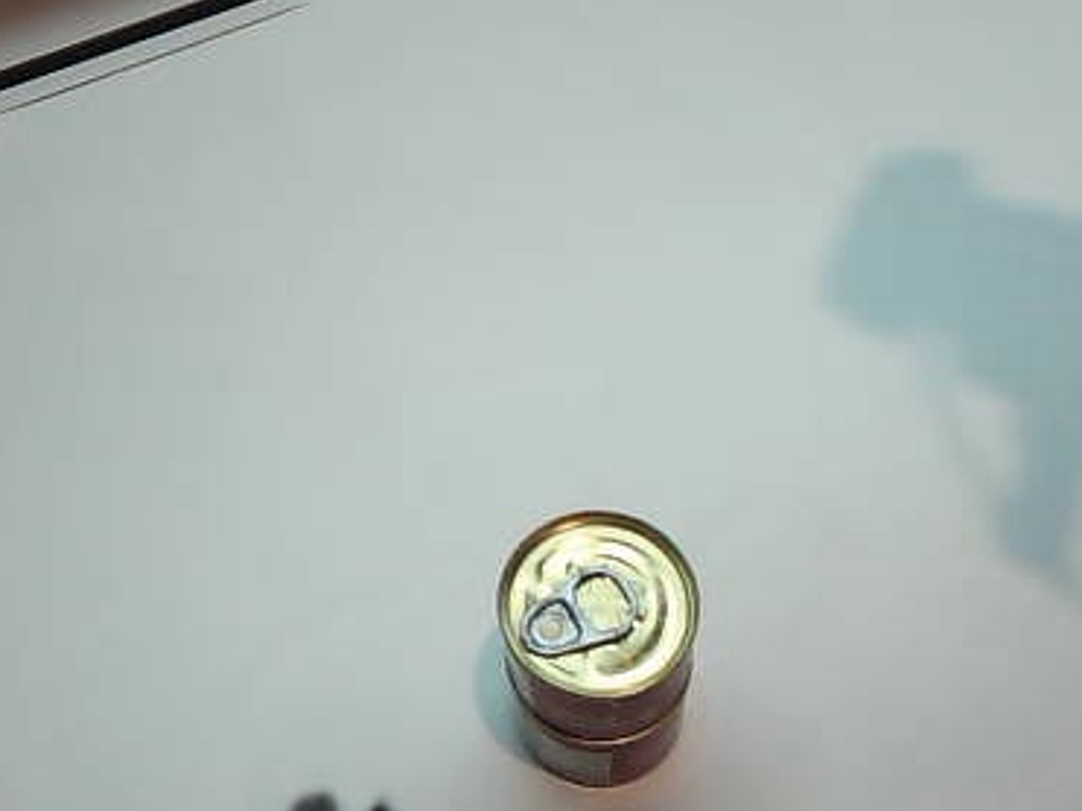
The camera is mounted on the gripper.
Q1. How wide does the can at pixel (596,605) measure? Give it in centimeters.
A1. About 4.9 cm.

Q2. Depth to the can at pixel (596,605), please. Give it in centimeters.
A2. About 35.9 cm from the camera.

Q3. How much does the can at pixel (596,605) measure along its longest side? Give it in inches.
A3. About 3.2 in.

